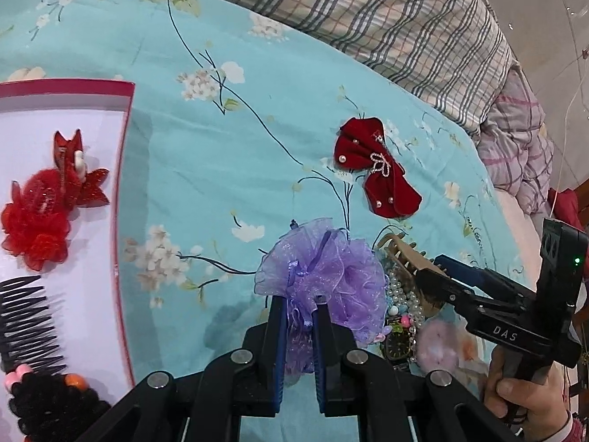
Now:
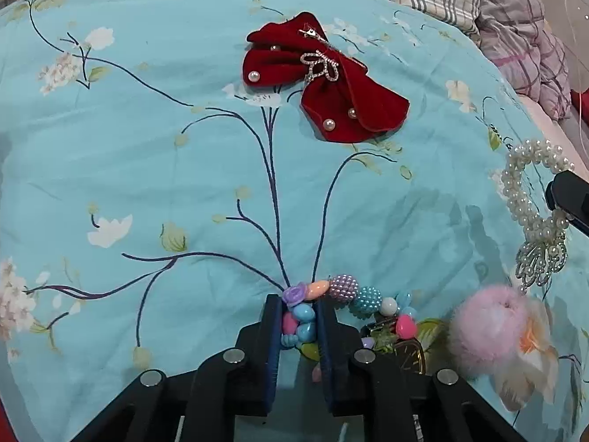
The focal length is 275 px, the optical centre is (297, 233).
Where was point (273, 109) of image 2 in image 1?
[350, 185]
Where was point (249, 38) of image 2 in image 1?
[341, 128]
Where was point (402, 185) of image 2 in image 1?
hidden
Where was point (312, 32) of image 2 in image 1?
[380, 138]
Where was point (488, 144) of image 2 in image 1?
[462, 232]
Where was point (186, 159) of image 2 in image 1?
[302, 202]
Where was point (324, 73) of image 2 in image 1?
[381, 170]
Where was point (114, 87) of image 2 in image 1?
[248, 125]
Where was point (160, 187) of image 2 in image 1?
[286, 214]
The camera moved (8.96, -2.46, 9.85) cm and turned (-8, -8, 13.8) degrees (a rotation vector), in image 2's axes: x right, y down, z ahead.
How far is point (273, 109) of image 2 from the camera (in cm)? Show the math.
Match in image 1: (350, 185)
Lens distortion: too large to triangulate
Depth by eye ≈ 16.6 cm
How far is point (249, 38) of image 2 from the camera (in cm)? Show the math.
Match in image 1: (341, 128)
Lens distortion: too large to triangulate
Depth by eye ≈ 16.5 cm
